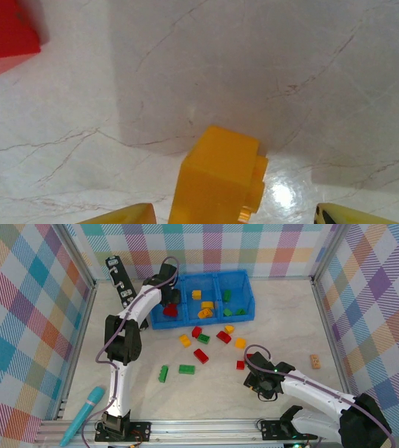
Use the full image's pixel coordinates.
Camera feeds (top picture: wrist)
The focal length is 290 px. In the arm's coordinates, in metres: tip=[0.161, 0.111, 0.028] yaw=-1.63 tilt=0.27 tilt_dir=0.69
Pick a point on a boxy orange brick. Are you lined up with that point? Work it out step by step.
Boxy orange brick: at (211, 208)
Going straight down, the gripper lands at: (234, 218)
Gap right in the image ≈ -0.005 m
Gap up in the image ≈ 0.012 m
Image right, in the arm's axes = (cos(yaw), sin(yaw)) = (cos(-1.63), sin(-1.63)) = (-0.059, -0.998)
Image up, in the arm's axes = (-sin(yaw), cos(yaw)) = (0.998, -0.059)
Move = gap right × image right + gap up × image up = -0.005 × (-0.059, -0.998) + 0.012 × (0.998, -0.059) = (0.012, 0.004) m
Target = tip + move = (0.161, 0.111) + (0.012, 0.004) = (0.173, 0.115) m
Distance to move = √(0.012² + 0.004²) = 0.013 m
Lined up (within 0.02 m)? 0.013 < 0.02, so yes
